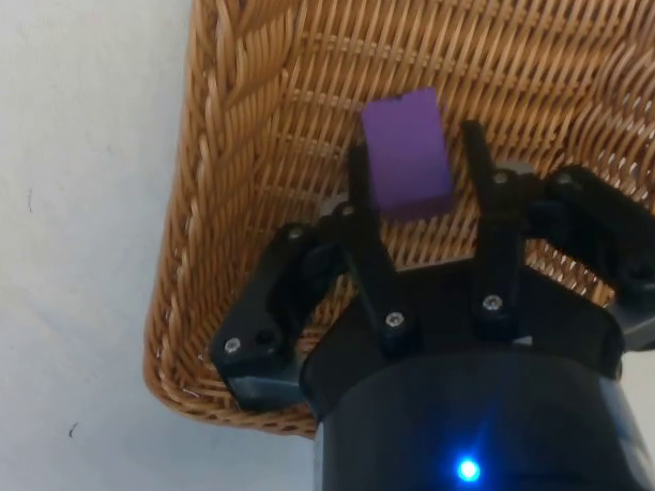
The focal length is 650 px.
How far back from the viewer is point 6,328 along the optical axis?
14.44 inches

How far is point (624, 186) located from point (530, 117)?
0.05 m

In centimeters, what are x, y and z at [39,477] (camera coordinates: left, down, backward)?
(19.8, 16.0, -44.8)

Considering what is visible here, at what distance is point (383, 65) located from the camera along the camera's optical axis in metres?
0.28

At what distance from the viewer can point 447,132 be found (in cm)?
29.4

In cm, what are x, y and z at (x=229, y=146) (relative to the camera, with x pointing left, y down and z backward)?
(3.7, -3.7, -24.6)

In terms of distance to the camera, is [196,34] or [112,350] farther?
[112,350]

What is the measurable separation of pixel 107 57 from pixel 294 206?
0.341 feet

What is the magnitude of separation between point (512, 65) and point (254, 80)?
11.1 centimetres

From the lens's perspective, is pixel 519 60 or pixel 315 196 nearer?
pixel 519 60

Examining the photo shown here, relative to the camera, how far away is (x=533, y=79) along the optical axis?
0.28 metres

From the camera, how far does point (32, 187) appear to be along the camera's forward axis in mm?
315

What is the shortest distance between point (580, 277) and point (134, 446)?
30.2 centimetres

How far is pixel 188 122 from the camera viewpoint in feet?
0.76

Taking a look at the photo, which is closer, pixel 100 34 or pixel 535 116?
pixel 100 34

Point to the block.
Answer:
(406, 153)

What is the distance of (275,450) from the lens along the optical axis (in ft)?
1.44

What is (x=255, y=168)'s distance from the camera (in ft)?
0.96
